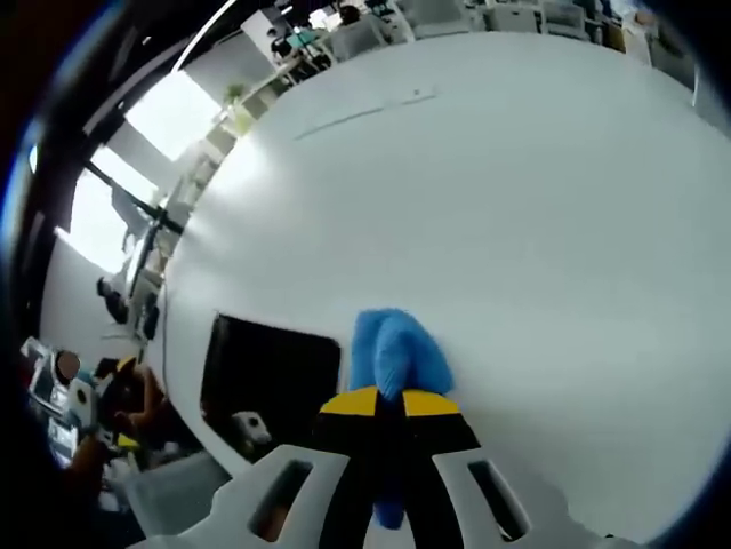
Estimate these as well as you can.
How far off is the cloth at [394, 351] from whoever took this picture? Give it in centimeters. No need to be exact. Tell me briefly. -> Approximately 11cm.
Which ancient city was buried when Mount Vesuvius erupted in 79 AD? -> The Roman city of Pompeii was buried by that eruption.
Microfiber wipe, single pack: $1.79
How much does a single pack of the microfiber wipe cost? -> $1.79
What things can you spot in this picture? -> Blue cloth, gripper, white table, black square object, chairs, windows
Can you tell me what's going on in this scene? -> A gripper with yellow and black tips is pinching a blue cloth over a large white table. A black square object lies to the left of the cloth. Chairs, people and bright windows can be seen in the room around the table.
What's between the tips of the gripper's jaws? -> A piece of blue cloth
